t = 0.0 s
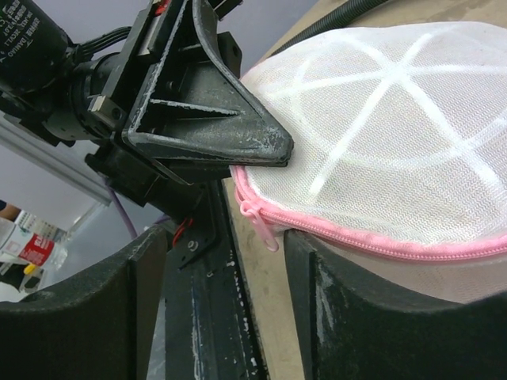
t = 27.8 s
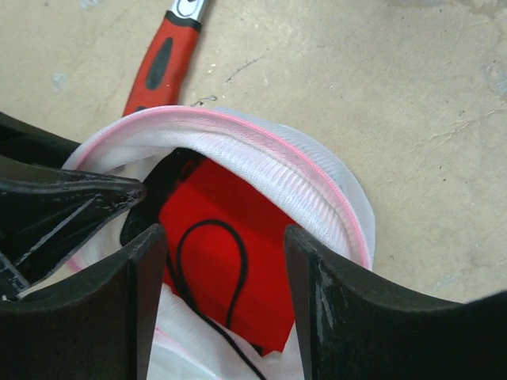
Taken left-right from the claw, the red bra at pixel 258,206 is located 0.8 in right.
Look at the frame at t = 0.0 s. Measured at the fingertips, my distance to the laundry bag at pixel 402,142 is 3.1 in.
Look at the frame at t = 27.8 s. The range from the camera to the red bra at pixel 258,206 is 8.8 in.
